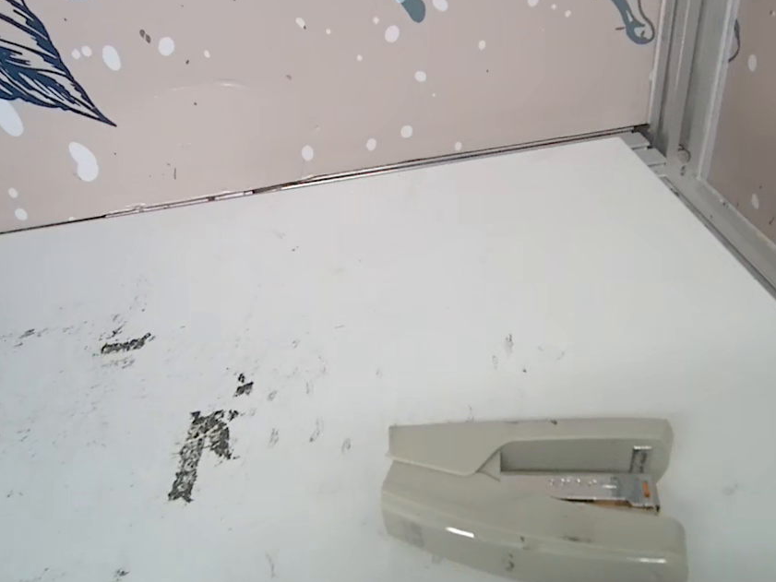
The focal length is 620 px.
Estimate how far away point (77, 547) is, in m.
0.237
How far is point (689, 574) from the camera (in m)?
0.210
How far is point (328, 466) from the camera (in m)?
0.257
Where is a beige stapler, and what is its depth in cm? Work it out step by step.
Location: (529, 499)
Edges: (383, 510), (660, 510)
Apparent span = 660 - 383 = 277 px
Physical span ≈ 9.2 cm
Distance = focal length · physical span / apparent span = 620 · 9.2 / 277 = 20.6 cm
